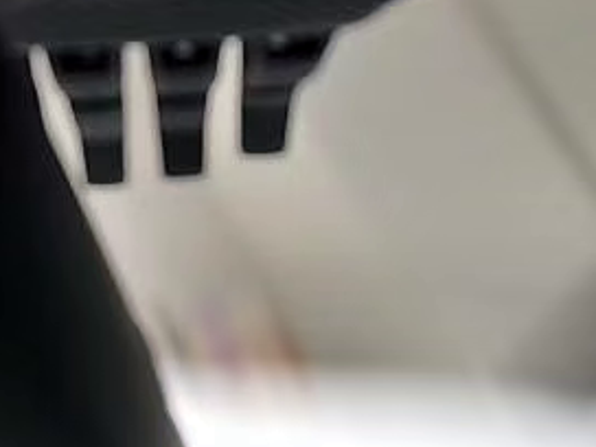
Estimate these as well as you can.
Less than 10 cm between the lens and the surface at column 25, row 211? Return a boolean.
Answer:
True
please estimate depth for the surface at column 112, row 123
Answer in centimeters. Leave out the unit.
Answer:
14.4
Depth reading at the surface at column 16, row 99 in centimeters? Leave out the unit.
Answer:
6.0
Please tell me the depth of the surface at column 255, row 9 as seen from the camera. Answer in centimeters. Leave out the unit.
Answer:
7.8
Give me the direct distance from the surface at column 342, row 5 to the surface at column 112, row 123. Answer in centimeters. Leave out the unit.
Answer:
8.0
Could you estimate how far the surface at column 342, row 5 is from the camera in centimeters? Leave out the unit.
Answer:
8.0
